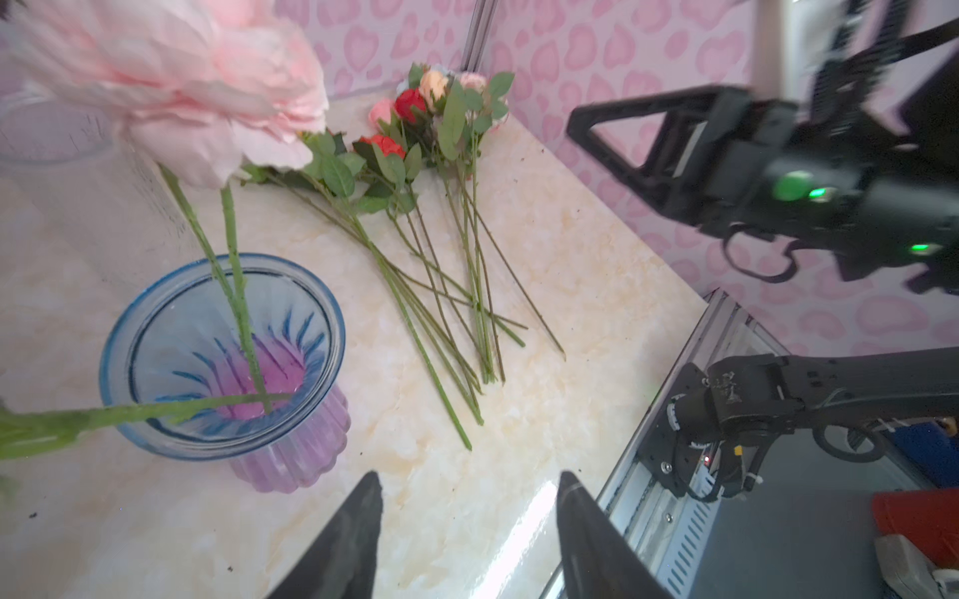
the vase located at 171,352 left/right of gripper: Left
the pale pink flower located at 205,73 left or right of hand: Left
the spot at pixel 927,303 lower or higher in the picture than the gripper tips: Higher
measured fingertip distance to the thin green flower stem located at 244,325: 16.5 cm
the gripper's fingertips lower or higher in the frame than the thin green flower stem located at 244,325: Lower
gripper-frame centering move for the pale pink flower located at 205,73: 6.8 cm left; 9.8 cm up
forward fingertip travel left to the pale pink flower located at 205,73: 4.3 cm
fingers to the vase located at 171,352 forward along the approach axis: 8.3 cm
